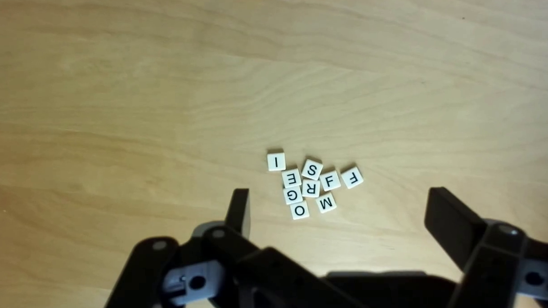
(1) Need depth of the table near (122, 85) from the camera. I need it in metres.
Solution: About 0.35 metres
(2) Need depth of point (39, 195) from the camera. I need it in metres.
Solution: About 0.38 metres
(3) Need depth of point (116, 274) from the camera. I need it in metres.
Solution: About 0.40 metres
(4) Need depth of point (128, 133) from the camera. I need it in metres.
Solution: About 0.36 metres
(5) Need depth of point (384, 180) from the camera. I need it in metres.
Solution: About 0.36 metres
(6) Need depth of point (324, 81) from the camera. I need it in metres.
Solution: About 0.34 metres
